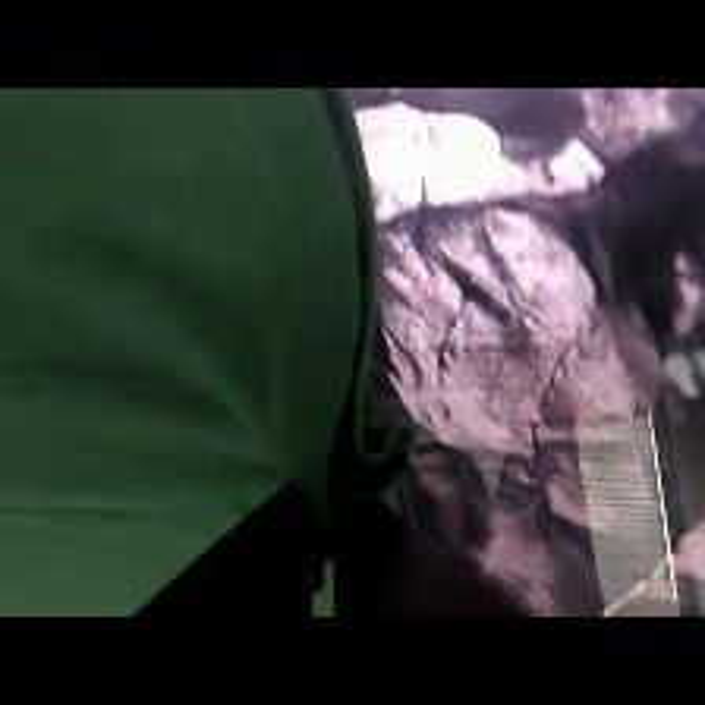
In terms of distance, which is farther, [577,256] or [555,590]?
[555,590]

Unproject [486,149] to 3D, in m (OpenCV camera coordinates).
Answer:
(0.040, -0.054, 0.160)

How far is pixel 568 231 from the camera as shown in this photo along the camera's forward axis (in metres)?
0.167

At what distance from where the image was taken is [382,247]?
0.180 meters

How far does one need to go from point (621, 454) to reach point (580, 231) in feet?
0.231

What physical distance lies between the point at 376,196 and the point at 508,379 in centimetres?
6.2

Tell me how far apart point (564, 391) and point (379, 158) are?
8.0 centimetres

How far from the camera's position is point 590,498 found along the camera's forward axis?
21.6 centimetres

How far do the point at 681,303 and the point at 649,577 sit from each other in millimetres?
103

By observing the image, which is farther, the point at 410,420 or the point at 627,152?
the point at 410,420

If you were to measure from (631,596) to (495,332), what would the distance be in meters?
0.114

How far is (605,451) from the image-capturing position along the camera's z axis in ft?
0.668

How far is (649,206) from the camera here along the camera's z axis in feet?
0.523

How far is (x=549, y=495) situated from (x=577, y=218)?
90mm

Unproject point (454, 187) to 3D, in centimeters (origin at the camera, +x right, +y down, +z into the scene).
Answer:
(3.4, -4.7, 16.7)

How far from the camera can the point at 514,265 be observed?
0.175m

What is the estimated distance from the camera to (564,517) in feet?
0.733

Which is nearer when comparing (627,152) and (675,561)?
(627,152)

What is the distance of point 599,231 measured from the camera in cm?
16.5

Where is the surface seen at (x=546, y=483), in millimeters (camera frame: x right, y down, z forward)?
(72, 28, 216)

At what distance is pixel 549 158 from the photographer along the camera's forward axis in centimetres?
15.8
